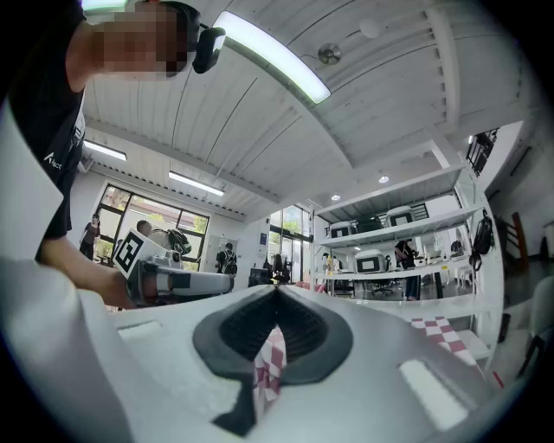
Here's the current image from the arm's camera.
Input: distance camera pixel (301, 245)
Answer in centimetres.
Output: 702.4 cm
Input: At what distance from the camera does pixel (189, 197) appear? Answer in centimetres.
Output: 369.0 cm
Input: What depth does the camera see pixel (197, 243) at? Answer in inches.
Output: 158.2 in
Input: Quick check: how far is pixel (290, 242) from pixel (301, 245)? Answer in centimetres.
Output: 85.8 cm
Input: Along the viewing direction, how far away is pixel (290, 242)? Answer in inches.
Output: 257.5 in
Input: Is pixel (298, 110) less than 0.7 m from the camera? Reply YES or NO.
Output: NO
